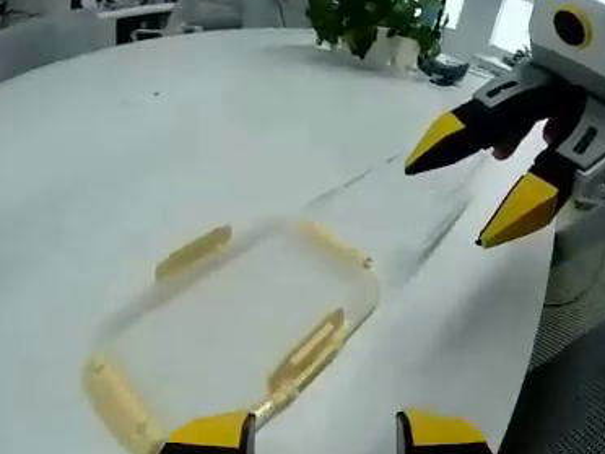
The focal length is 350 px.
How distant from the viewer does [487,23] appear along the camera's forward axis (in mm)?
4486

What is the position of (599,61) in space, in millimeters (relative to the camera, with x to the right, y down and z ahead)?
(165, -102, 124)

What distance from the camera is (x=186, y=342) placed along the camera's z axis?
187mm

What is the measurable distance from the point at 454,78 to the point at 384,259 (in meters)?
0.941

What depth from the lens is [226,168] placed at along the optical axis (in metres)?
0.341

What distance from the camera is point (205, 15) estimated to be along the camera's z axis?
7.706 feet

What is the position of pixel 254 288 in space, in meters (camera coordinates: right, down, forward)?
(-0.033, 0.041, 0.227)

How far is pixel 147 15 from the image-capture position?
2.470m

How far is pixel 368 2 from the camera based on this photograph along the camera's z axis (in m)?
0.685

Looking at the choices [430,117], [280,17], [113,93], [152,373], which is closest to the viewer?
[152,373]

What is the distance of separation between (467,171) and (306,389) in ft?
1.243

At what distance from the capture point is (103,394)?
151 mm

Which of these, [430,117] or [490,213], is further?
[430,117]

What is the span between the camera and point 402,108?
0.602 meters

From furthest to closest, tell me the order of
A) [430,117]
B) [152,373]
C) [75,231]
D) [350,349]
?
[430,117] > [75,231] > [350,349] > [152,373]

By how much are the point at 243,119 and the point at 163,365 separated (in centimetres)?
35.0

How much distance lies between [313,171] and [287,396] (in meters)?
0.243

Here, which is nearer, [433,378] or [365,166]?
[433,378]

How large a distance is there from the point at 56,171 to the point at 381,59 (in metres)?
0.792

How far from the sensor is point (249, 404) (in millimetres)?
164

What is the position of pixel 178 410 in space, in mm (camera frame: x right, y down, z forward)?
(-68, 94, 154)

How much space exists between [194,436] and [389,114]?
563 millimetres
